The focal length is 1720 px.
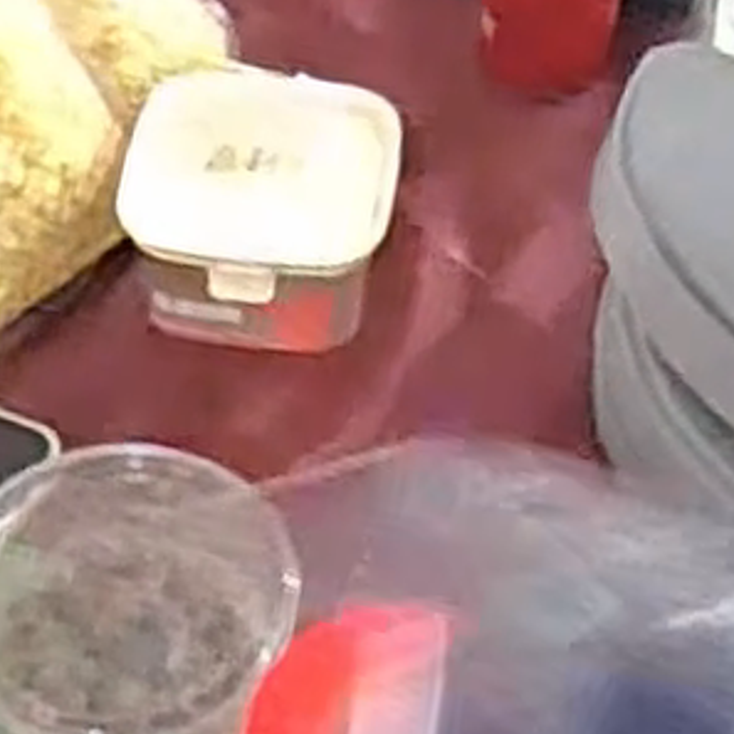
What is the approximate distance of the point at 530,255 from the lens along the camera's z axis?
0.767 meters

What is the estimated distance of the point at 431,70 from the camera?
2.692 feet

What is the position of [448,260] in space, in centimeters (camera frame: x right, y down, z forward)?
(3.6, -4.7, 75.0)

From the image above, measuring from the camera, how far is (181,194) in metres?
0.689

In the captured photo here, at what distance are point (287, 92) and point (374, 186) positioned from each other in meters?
0.063

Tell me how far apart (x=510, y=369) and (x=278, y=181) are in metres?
0.126

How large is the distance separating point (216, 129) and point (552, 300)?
0.536 ft

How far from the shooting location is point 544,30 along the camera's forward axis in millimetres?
792

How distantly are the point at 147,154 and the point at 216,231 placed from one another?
0.157 ft

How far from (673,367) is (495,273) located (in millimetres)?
146

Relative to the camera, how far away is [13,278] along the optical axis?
2.279 feet

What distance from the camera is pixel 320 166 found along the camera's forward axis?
2.309 feet

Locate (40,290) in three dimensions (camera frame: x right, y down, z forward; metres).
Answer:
(-0.136, -0.032, 0.710)

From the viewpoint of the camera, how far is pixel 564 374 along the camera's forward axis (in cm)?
72.1

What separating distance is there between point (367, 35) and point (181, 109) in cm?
15.0

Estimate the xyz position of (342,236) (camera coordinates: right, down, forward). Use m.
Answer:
(-0.010, -0.053, 0.685)

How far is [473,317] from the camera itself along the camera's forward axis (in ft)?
2.419

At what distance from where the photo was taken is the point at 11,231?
0.682 meters
